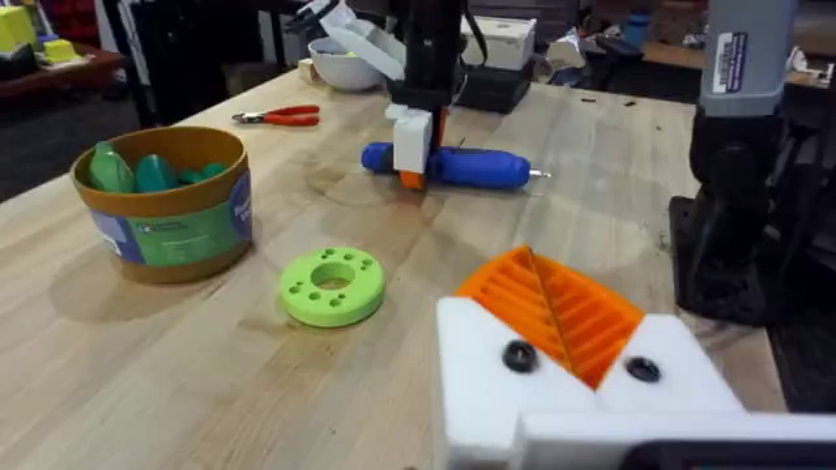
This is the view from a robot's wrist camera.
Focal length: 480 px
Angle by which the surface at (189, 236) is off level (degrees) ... 85 degrees
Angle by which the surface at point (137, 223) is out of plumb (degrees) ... 5 degrees
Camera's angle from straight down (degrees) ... 55 degrees
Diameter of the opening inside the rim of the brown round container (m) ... 0.132m
